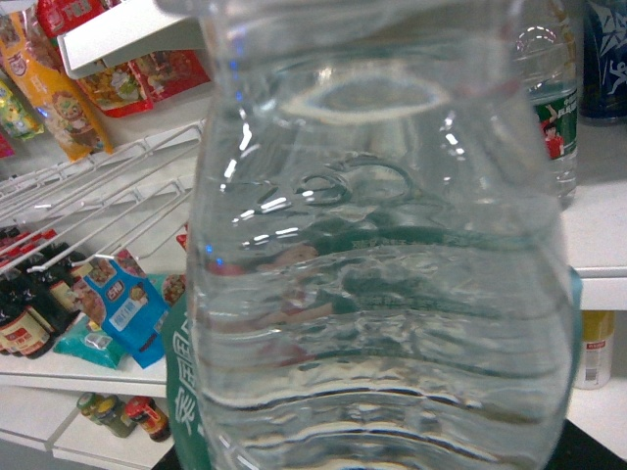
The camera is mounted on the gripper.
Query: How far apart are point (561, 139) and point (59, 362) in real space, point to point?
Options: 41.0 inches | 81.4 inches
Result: 41.0 inches
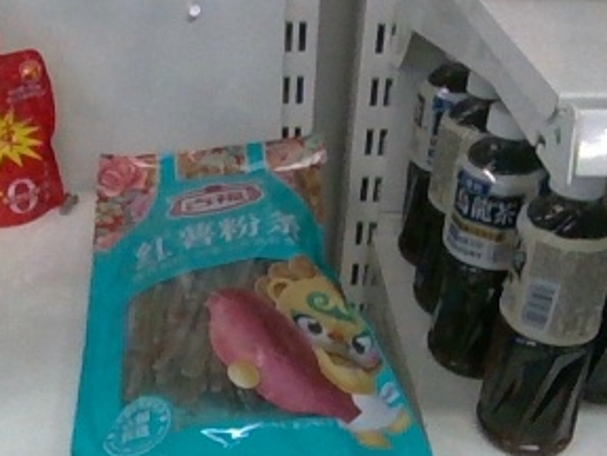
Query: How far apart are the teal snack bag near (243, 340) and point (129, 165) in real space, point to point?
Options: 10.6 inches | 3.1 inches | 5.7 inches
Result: 10.6 inches
